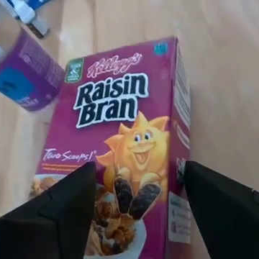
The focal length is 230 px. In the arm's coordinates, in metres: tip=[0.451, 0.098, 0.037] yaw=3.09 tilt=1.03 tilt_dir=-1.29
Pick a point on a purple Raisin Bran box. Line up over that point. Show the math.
Purple Raisin Bran box: pixel (126, 137)
Going straight down, the gripper lands at: (139, 169)
Gap right in the image ~ 0.000 m
Gap up in the image ~ 0.011 m
Image right, in the arm's axes = (cos(yaw), sin(yaw)) = (cos(3.09), sin(3.09)) = (-0.999, 0.052)
Image up, in the arm's axes = (-sin(yaw), cos(yaw)) = (-0.052, -0.999)
Move = gap right * image right + gap up * image up = 0.000 * (-0.999, 0.052) + 0.011 * (-0.052, -0.999) = (-0.001, -0.011) m
Goal = tip + move = (0.451, 0.098) + (-0.001, -0.011) = (0.450, 0.087) m
Length of the move = sqrt((-0.001)**2 + (-0.011)**2) = 0.011 m
Lined up already (within 0.02 m)? 0.011 < 0.02, so yes
